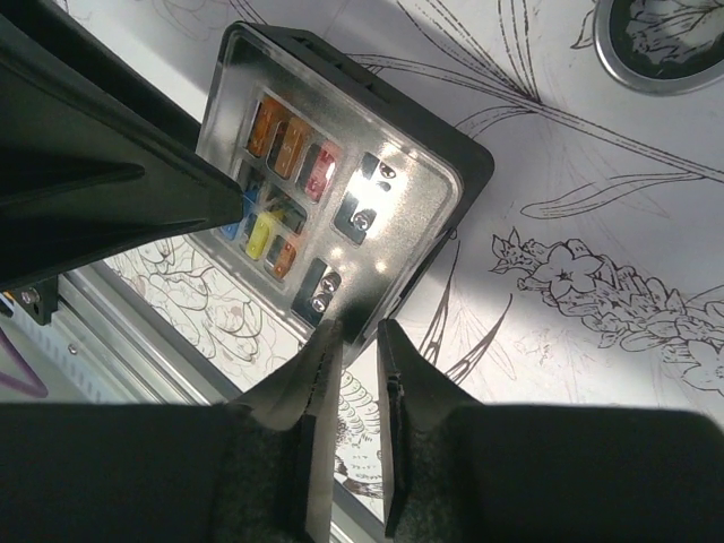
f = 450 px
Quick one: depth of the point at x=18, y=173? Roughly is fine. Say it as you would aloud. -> Eleven centimetres.
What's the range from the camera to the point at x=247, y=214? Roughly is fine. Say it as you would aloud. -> Fifteen centimetres.
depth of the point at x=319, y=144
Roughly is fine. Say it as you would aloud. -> Thirteen centimetres.
